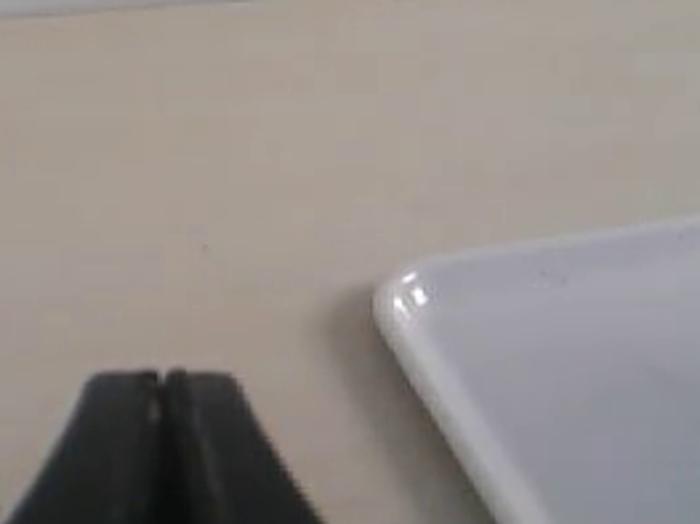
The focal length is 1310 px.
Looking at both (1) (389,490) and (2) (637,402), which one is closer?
(1) (389,490)

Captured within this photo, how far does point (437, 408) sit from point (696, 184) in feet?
0.60

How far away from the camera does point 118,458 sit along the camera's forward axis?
98 millimetres

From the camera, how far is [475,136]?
575 mm

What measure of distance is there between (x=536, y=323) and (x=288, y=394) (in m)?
0.09

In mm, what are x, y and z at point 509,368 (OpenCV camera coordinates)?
(51, 34, 448)

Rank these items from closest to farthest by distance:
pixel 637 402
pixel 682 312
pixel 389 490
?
pixel 389 490 → pixel 637 402 → pixel 682 312

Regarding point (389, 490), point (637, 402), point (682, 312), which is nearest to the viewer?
point (389, 490)

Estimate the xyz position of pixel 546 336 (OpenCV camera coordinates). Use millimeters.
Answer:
(65, 24, 463)

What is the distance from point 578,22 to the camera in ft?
2.21

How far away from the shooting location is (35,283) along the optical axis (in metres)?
0.47

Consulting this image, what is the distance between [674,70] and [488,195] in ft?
0.49

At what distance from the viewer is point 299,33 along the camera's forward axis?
65.5 centimetres

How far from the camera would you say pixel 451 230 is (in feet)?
1.69

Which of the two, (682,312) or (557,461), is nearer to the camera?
(557,461)

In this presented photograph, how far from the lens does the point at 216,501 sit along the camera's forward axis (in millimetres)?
94

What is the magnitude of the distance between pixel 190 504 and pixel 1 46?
0.58 metres

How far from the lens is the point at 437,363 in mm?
444

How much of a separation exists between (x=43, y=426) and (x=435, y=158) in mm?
218

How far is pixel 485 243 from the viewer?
50.7cm

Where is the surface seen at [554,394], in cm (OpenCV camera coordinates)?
(6.4, 4.1, 43.8)

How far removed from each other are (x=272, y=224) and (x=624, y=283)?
129 millimetres
